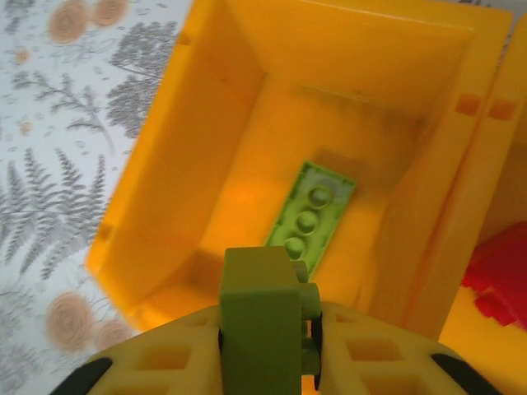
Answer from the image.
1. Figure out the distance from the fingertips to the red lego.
104 millimeters
